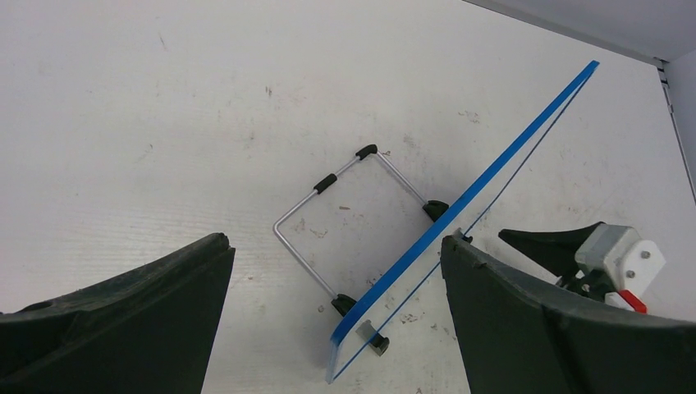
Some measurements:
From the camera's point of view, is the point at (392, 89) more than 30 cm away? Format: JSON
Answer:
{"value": true}
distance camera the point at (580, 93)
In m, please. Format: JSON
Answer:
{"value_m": 0.615}
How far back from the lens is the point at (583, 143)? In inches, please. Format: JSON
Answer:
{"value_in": 23.0}
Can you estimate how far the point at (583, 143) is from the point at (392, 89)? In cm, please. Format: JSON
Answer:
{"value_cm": 35.6}
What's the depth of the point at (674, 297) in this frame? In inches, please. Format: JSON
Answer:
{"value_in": 22.5}
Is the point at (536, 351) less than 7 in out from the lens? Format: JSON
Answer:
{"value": true}
